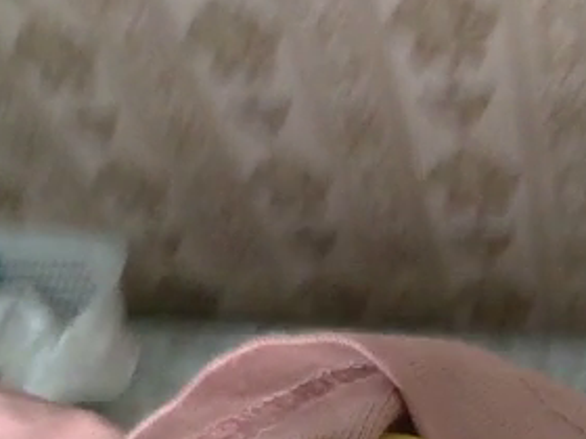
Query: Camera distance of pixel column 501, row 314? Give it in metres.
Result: 0.678 metres.
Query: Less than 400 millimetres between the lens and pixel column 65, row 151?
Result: Nope.
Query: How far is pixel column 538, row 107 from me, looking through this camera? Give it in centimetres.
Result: 51.4 centimetres.
